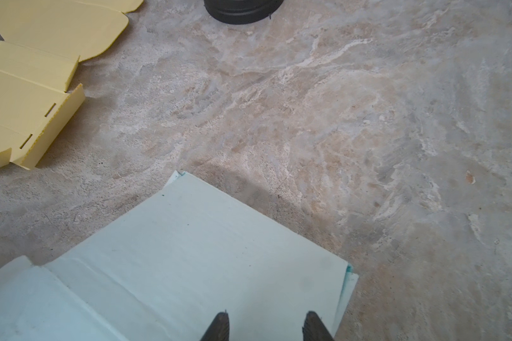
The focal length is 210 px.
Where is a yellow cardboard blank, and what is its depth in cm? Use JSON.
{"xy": [35, 65], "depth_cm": 28.9}
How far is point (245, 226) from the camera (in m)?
0.15
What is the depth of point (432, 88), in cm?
22.8
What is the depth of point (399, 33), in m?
0.26
